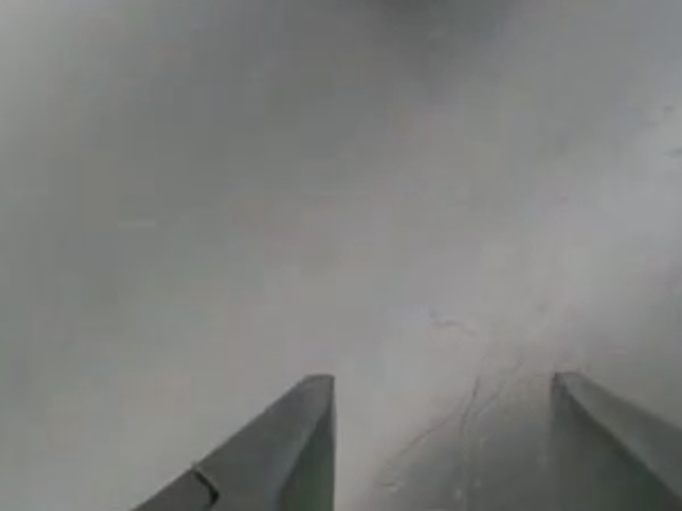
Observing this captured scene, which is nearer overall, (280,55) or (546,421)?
(546,421)

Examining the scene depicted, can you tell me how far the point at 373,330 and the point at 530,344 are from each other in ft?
0.18

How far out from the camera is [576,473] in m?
0.09

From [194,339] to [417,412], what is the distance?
8.9cm

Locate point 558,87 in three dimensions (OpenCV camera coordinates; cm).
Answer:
(8.2, -6.3, 27.6)

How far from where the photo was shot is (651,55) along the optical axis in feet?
0.89

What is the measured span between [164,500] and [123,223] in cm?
24.4

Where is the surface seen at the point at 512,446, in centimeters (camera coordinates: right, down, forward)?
(6.0, 6.6, 25.0)

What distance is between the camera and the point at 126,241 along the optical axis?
0.972 ft

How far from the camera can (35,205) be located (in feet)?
1.01

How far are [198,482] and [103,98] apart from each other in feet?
0.89

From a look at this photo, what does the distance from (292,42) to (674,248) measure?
0.17 m

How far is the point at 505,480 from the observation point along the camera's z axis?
0.811 feet

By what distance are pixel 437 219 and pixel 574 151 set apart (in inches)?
2.21

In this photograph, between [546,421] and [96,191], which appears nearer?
[546,421]

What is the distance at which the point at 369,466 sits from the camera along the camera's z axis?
258mm

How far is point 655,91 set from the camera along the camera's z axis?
0.878 ft

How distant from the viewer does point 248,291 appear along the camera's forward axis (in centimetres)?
28.1

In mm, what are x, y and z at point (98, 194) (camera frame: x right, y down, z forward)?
(-97, -24, 303)

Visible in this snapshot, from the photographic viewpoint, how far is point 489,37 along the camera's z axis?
0.29 meters
